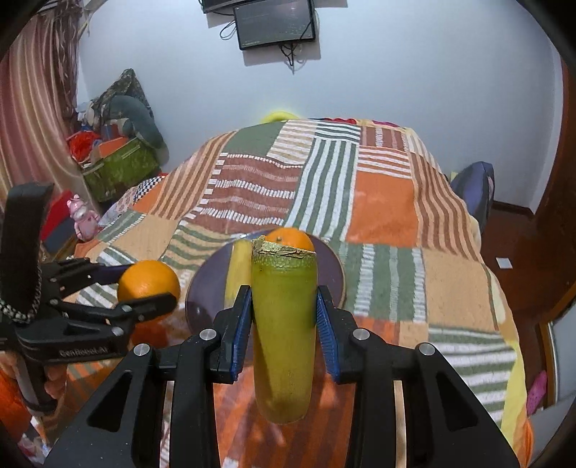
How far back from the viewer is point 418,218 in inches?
12.10

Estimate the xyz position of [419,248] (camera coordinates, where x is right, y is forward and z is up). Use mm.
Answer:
(192, 268, -14)

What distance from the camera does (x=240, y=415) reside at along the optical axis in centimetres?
14.9

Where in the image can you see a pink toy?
(83, 217)

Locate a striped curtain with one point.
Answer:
[32,119]

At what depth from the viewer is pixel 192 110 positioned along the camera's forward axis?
1.162 meters

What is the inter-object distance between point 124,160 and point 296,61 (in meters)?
1.197

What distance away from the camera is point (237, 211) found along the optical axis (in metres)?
0.393

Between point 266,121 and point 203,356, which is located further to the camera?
point 266,121

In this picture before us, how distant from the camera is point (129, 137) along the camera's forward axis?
1.143 meters

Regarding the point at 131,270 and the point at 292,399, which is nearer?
the point at 292,399

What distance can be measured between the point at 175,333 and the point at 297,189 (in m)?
0.315

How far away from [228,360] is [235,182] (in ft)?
1.279

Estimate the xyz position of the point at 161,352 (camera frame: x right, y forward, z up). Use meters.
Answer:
(-0.046, 0.069, -0.044)

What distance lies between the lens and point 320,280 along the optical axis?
0.823ft

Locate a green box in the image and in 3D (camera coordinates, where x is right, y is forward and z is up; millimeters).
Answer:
(119, 169), at (-1032, 1093, 445)

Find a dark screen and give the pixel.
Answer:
[275,23]

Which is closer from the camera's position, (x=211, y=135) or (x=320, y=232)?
(x=320, y=232)

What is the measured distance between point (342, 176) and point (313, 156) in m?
0.092

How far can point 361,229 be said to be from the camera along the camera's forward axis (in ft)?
1.049

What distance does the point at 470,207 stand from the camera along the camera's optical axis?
889 millimetres
